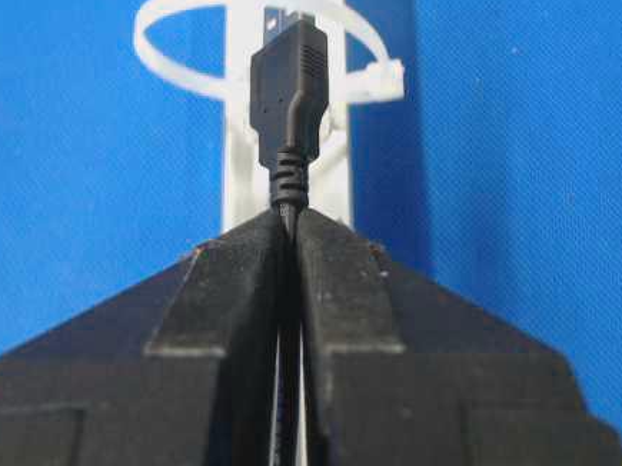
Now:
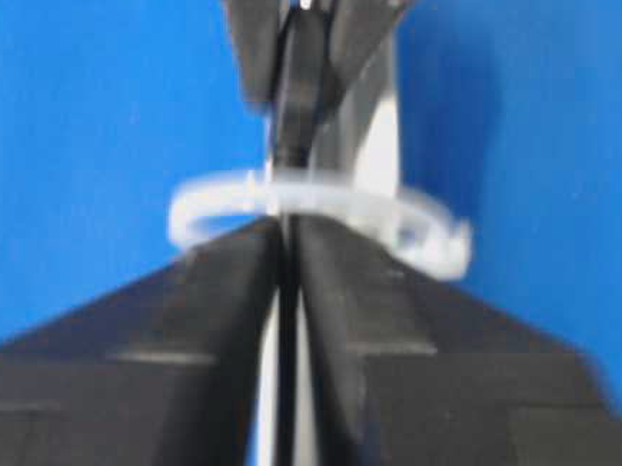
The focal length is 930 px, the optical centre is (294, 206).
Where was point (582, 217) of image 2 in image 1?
[516, 86]
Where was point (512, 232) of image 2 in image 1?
[454, 100]
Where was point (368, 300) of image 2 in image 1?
on the gripper
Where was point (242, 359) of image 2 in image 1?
on the gripper
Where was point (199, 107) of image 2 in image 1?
hidden
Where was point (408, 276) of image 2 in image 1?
on the gripper
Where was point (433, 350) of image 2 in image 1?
on the gripper
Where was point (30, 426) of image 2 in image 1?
on the gripper
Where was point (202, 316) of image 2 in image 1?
on the gripper
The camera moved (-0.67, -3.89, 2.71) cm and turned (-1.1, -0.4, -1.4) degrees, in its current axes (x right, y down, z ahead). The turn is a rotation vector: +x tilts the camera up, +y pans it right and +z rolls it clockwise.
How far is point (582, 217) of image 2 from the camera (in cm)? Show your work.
In image 1: (516, 86)
Lens distortion: small
Corrected for the turn = (516, 86) rotated by (1.1, 0.4, 1.4) degrees = (527, 73)
Shift in y = 73 − 217 = -144 px
Pixels from centre = 73 − 206 = -133 px
Depth = (focal length × move down − pixels from centre × move ahead) ÷ shift = (930 × (-3.89) − (-133) × 2.71) ÷ (-144) = (-3617.7 − (-360.43)) ÷ (-144) = -3257.27 ÷ (-144) = 22.6 cm
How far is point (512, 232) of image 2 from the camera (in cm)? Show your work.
In image 1: (454, 100)
Lens distortion: small
Corrected for the turn = (454, 100) rotated by (1.1, 0.4, 1.4) degrees = (464, 86)
Shift in y = 86 − 232 = -146 px
Pixels from centre = 86 − 206 = -120 px
Depth = (focal length × move down − pixels from centre × move ahead) ÷ shift = (930 × (-3.89) − (-120) × 2.71) ÷ (-146) = (-3617.7 − (-325.2)) ÷ (-146) = -3292.5 ÷ (-146) = 22.6 cm
